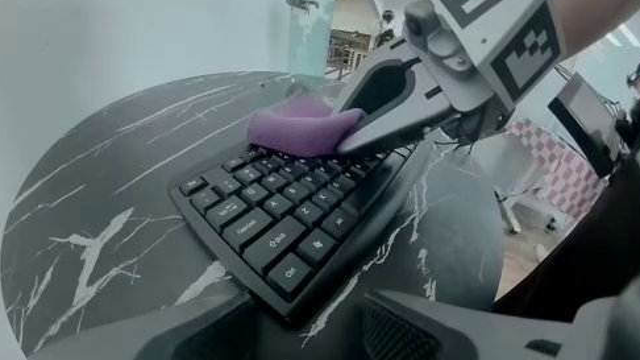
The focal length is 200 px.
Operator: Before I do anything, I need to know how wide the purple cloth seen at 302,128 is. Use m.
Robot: ~0.079m
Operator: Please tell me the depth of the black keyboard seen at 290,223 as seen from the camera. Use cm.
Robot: ~12.3cm
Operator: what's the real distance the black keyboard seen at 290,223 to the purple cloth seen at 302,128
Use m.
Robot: ~0.086m
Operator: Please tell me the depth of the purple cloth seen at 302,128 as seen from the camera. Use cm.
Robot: ~16.4cm
